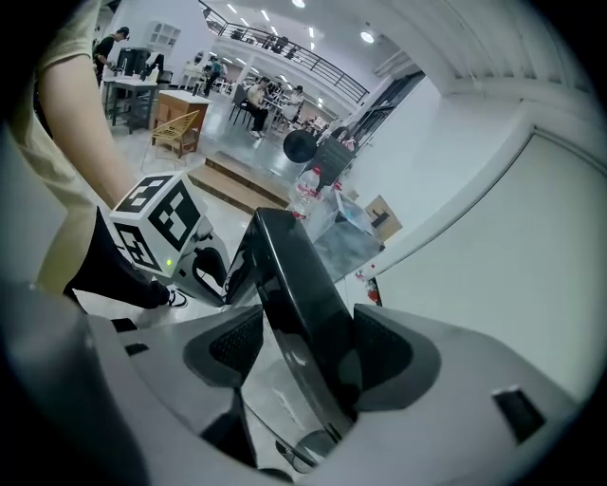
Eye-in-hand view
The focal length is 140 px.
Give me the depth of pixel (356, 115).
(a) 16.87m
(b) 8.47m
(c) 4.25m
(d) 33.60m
c
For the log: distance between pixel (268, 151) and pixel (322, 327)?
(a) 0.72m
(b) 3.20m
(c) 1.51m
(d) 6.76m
b
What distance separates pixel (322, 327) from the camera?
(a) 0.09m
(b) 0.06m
a
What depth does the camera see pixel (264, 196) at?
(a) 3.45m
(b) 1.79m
b
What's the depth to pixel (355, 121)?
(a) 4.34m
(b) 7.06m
a
